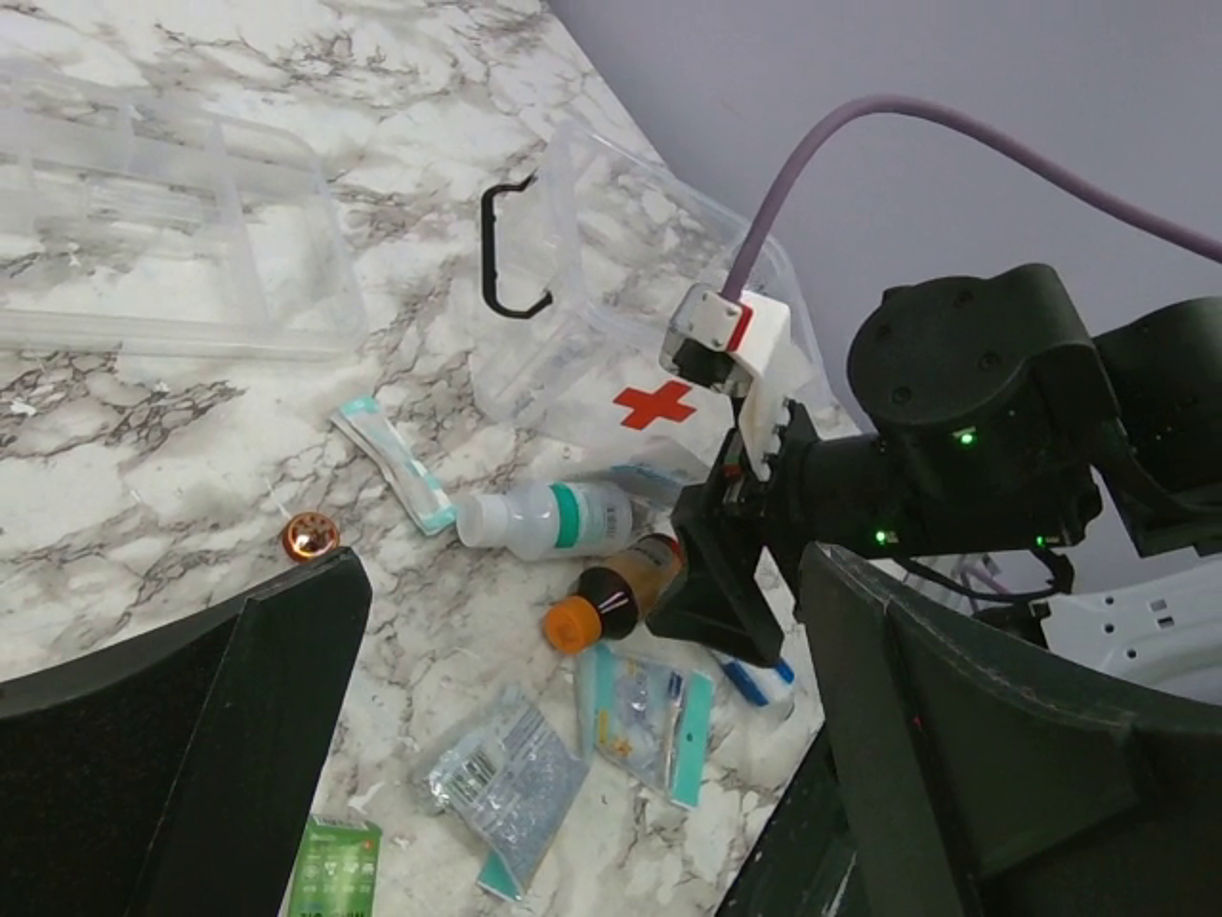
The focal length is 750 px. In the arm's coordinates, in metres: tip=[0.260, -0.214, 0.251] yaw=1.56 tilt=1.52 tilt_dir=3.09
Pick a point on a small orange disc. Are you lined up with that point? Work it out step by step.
Small orange disc: at (312, 533)
Spot straight below the gripper: (254, 795)
Offset right in the image ≈ -0.006 m, ignoring height (the point only appears right of the landing spot because of the viewpoint)
Offset up in the image ≈ 0.117 m
Image right, in the arm's axes = (cos(yaw), sin(yaw)) = (cos(1.56), sin(1.56)) = (0.011, 1.000)
Image up, in the arm's axes = (-sin(yaw), cos(yaw)) = (-1.000, 0.011)
Move = offset right · image right + offset up · image up = -0.006 · (0.011, 1.000) + 0.117 · (-1.000, 0.011) = (-0.117, -0.005) m
Goal = tip + move = (0.260, -0.214) + (-0.117, -0.005) = (0.143, -0.219) m
Length of the move = √((-0.117)² + (-0.005)²) = 0.117 m
Lined up (within 0.02 m)? 0.117 ≥ 0.02, so no
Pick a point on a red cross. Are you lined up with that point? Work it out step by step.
Red cross: at (663, 402)
Spot straight below the gripper: (254, 795)
Offset right in the image ≈ 0.168 m
Offset up in the image ≈ 0.245 m
Image right, in the arm's axes = (cos(yaw), sin(yaw)) = (cos(1.56), sin(1.56)) = (0.011, 1.000)
Image up, in the arm's axes = (-sin(yaw), cos(yaw)) = (-1.000, 0.011)
Move = offset right · image right + offset up · image up = 0.168 · (0.011, 1.000) + 0.245 · (-1.000, 0.011) = (-0.243, 0.171) m
Goal = tip + move = (0.260, -0.214) + (-0.243, 0.171) = (0.017, -0.043) m
Length of the move = √((-0.243)² + 0.171²) = 0.297 m
Lined up (within 0.02 m)? 0.297 ≥ 0.02, so no
